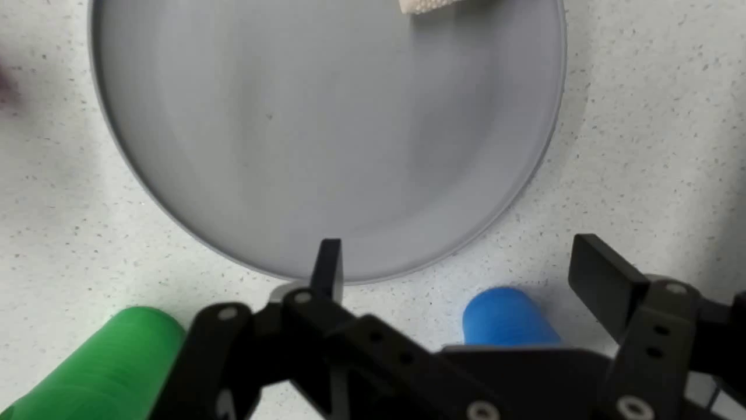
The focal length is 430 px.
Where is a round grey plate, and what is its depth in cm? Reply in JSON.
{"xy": [322, 118], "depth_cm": 26.2}
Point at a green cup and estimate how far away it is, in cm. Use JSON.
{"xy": [105, 384], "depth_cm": 24.7}
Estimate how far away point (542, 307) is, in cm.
33.0
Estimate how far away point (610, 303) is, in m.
0.132
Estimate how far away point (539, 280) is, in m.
0.320
